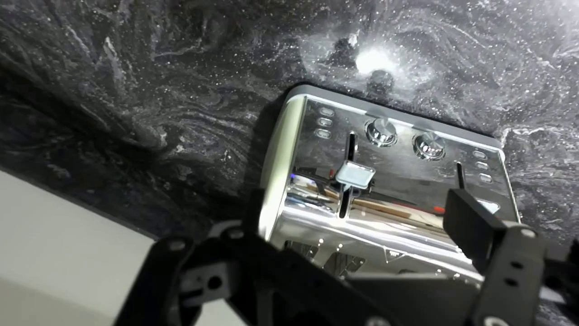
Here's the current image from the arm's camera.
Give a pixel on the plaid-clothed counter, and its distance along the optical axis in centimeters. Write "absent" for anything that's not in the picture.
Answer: absent
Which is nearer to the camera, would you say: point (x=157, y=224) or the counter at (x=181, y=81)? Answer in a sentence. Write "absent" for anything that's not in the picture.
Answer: Comparing point (x=157, y=224) and the counter at (x=181, y=81), the smaller distance from the camera belongs to the counter at (x=181, y=81).
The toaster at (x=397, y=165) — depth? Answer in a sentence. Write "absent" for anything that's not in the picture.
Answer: In this image, the depth of the toaster at (x=397, y=165) is roughly 35.1 centimetres.
